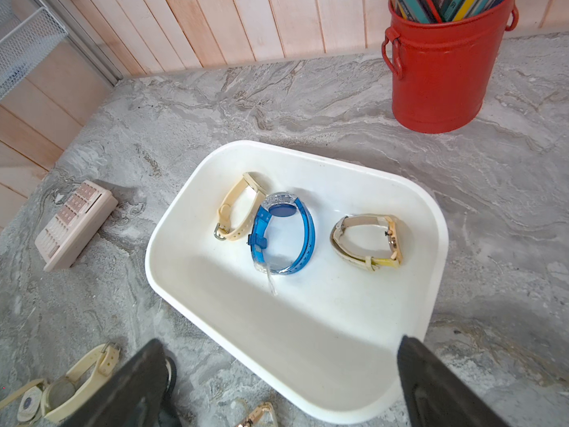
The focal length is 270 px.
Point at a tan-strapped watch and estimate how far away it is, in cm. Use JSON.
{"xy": [369, 263], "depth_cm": 23.7}
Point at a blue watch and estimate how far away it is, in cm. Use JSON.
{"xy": [280, 204], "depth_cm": 28.1}
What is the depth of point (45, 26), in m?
0.547
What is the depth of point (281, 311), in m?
0.259
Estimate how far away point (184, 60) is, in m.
0.593
